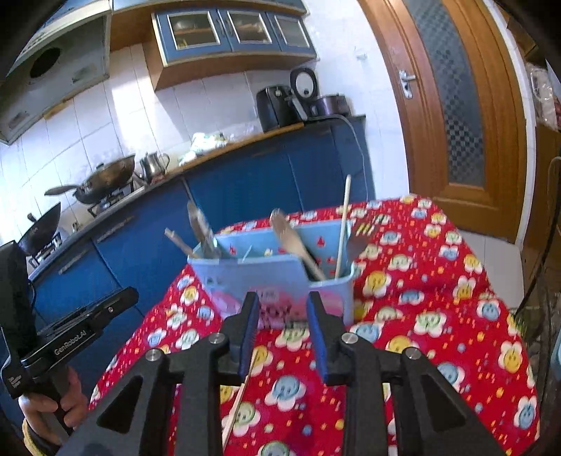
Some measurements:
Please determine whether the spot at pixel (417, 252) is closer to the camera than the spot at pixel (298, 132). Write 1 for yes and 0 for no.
1

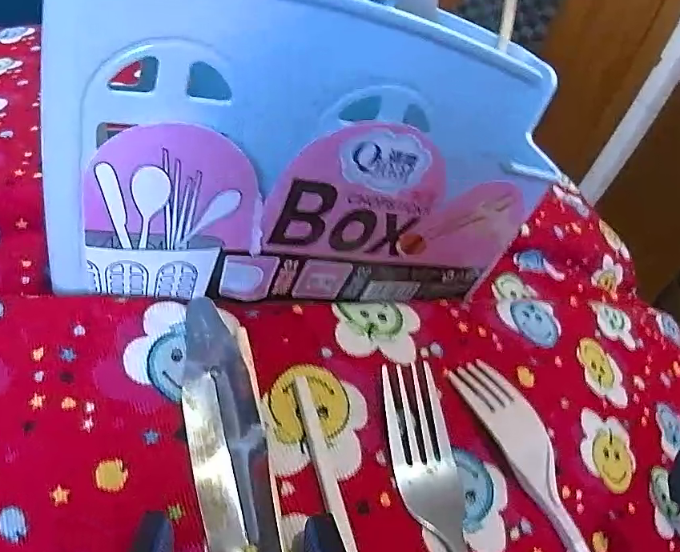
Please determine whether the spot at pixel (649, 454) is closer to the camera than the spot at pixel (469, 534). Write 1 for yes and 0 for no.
0

